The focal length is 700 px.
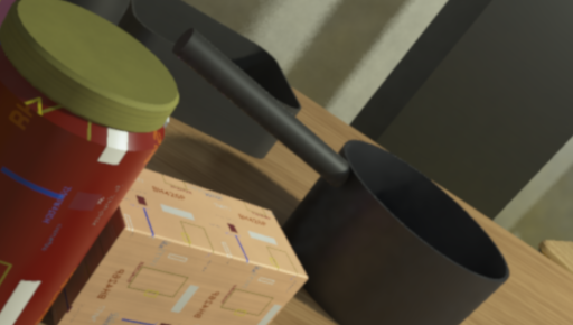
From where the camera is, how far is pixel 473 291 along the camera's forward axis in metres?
0.54

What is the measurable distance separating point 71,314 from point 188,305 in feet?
0.21

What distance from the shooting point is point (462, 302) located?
0.54m

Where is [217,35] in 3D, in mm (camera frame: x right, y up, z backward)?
(-79, 146, -800)

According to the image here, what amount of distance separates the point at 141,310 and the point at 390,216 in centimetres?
21.7

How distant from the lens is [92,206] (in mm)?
290

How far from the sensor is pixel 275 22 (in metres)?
2.93

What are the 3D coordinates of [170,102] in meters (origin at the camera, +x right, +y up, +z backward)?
(-0.049, 0.025, -0.292)

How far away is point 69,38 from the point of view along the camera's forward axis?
0.919ft

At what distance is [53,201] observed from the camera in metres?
0.28

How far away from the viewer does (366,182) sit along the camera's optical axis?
2.195ft

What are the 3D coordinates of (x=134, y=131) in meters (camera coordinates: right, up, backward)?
(-0.061, 0.012, -0.280)

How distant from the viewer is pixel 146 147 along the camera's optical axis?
290mm

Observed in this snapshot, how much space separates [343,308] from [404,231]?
0.08 m

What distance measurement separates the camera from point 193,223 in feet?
1.22
